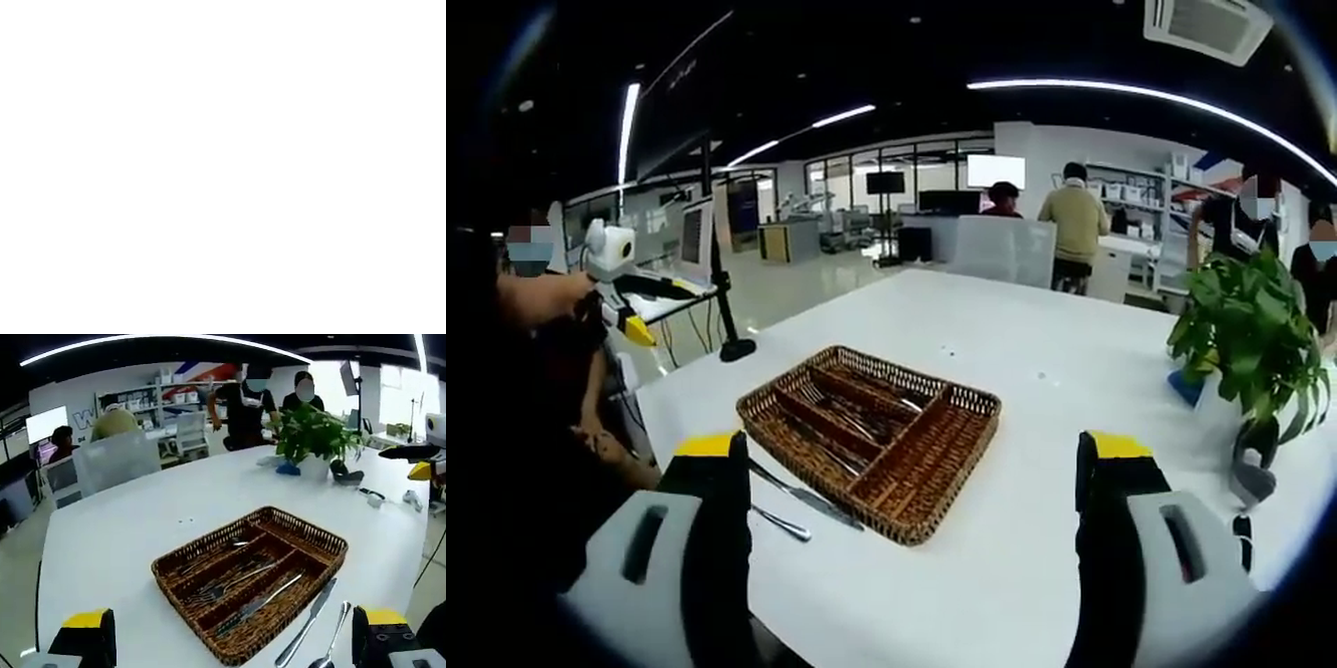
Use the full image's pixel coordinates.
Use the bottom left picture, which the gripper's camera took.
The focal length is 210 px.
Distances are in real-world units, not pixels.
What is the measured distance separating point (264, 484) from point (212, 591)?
56.2cm

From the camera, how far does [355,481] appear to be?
0.753m

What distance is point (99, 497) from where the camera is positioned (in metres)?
0.891

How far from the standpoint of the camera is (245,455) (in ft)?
4.200

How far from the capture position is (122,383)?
3968mm

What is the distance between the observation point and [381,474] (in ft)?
3.097

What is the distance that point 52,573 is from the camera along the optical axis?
0.419m

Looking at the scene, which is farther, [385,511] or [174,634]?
[385,511]

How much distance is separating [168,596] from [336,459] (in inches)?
33.90

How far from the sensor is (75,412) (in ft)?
11.944

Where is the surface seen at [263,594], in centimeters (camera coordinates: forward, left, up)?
(35.8, -7.5, -17.0)

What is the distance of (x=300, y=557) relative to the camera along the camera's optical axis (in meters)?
0.402

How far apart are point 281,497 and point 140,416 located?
4.812 metres

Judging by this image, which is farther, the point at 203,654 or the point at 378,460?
the point at 378,460

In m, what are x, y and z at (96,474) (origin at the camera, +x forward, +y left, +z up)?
(0.971, 0.660, 0.157)

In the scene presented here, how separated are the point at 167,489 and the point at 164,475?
20.3cm
